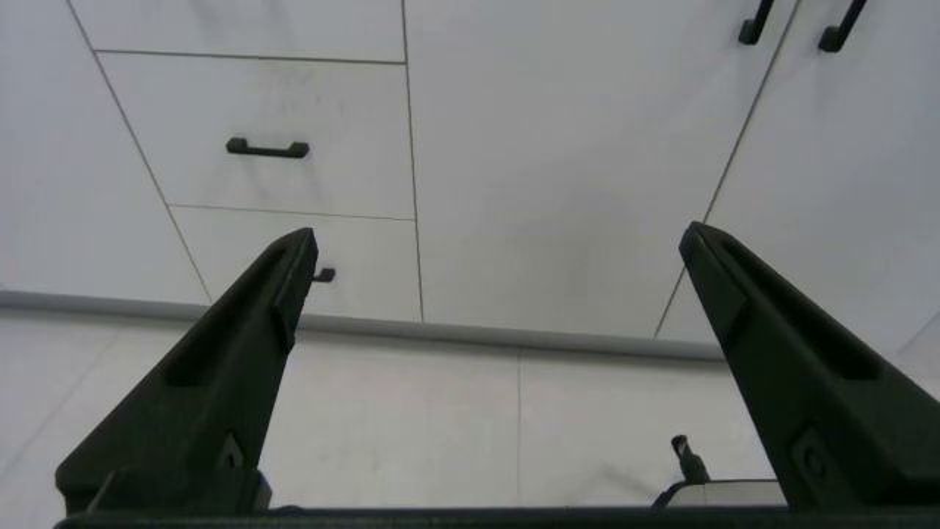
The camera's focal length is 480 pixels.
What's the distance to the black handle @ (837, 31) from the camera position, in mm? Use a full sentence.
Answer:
From the lens, the black handle @ (837, 31) is about 474 millimeters away.
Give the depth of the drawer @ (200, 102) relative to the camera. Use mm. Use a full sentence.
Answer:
The depth of the drawer @ (200, 102) is 594 millimeters.
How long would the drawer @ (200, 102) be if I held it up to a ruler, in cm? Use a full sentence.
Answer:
The longest side of the drawer @ (200, 102) is approximately 37 centimeters.
